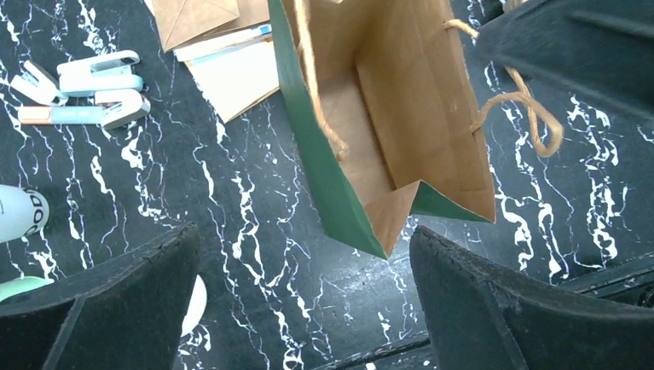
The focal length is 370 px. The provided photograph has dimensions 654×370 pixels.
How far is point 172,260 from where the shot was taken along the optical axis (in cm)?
11.5

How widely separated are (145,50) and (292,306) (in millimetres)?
405

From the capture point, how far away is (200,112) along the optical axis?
1.627 ft

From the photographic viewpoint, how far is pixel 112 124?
479mm

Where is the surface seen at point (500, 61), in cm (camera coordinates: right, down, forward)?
(7.0, -5.0, 15.2)

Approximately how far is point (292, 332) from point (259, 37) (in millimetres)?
395

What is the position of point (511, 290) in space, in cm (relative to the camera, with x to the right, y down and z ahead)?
(4.0, 2.3, 8.1)

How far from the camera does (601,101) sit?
126 mm

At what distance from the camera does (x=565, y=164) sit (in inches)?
20.24

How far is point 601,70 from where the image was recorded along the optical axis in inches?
5.12

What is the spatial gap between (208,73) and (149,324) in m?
0.451

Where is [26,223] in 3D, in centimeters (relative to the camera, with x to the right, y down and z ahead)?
(-37.7, 4.9, 43.8)

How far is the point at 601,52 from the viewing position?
0.129m

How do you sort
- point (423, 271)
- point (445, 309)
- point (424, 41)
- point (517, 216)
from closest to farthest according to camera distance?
1. point (445, 309)
2. point (423, 271)
3. point (424, 41)
4. point (517, 216)

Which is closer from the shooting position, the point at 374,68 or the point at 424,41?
the point at 424,41

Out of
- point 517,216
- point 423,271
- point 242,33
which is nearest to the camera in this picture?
point 423,271

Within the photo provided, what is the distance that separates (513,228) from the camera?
508mm

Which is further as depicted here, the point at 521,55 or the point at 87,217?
the point at 87,217

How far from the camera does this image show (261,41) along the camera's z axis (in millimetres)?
492

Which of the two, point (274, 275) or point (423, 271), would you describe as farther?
point (274, 275)

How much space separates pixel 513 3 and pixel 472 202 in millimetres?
329

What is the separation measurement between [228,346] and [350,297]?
0.177 m

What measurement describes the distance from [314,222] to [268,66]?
0.715 feet
